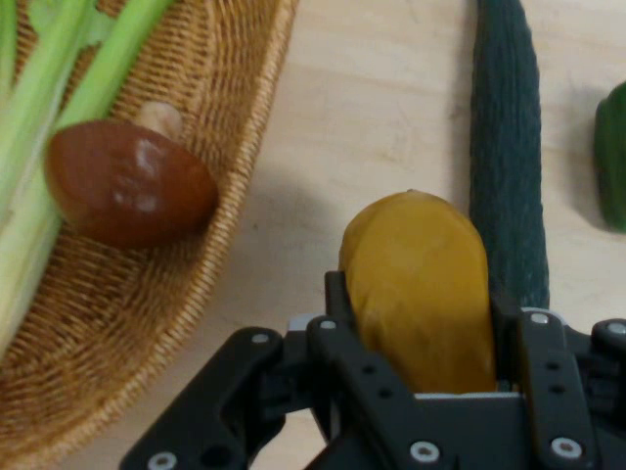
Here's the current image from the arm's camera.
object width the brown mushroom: 65 mm
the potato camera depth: 164 mm
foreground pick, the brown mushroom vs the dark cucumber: the brown mushroom
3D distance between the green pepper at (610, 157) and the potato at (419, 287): 201 mm
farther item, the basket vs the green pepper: the green pepper
